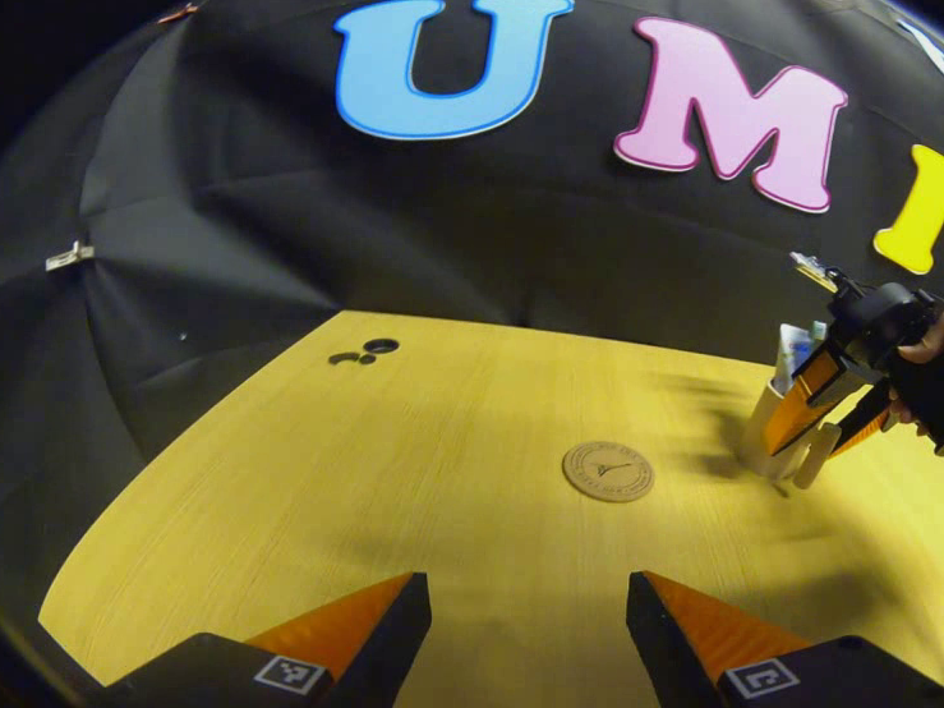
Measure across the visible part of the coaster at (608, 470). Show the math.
Real span ≈ 8.7 cm
Edge pixels: (562, 464), (653, 479)
Apparent span = √((653 - 562)² + (479 - 464)²) = 92 px
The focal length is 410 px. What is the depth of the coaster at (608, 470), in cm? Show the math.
Distance from the camera = focal length × real span / apparent span = 410 × 8.7 / 92 = 38.8 cm
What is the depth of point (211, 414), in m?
0.35
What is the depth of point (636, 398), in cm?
50.2
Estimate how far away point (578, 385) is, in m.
0.51
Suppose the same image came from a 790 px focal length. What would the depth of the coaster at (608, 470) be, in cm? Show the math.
Distance from the camera = focal length × real span / apparent span = 790 × 8.7 / 92 = 74.7 cm
